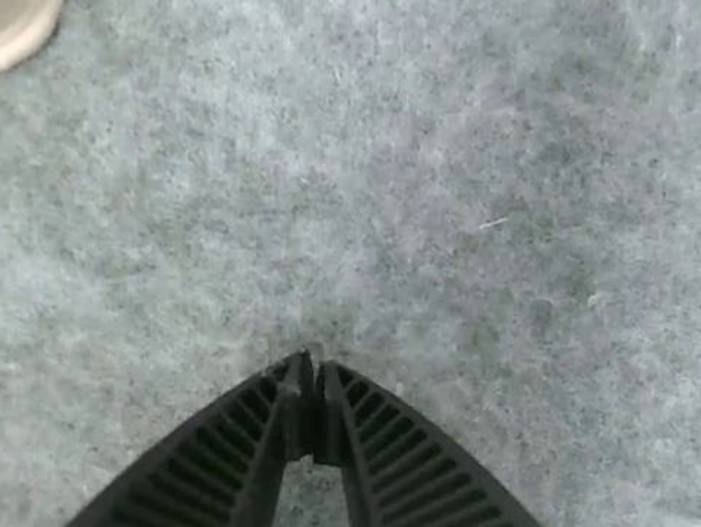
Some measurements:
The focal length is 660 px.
Prompt: is the surface at (651, 277) nearer to camera compared to the surface at (318, 477)
Yes or no?
Response: no

Prompt: Could you work out the distance between the surface at (318, 477) and the surface at (205, 19)? In cm, please. Number only.
Response: 10.3

Prompt: How distant is the surface at (651, 277) from the surface at (331, 293)? In cm, please. Number only.
Response: 8.0

Prompt: depth from camera for the surface at (331, 293)
In cm, please. Number only.
Response: 14.7

Prompt: What depth would a depth sensor at the camera report for the surface at (106, 277)? In cm, please. Number only.
Response: 13.9

Prompt: Depth to the surface at (255, 261), please. In cm, please. Number only.
Response: 14.5

Prompt: Compute the norm of the vector from the surface at (9, 486) to the surface at (255, 261). In cm, please. Number only.
Response: 6.6

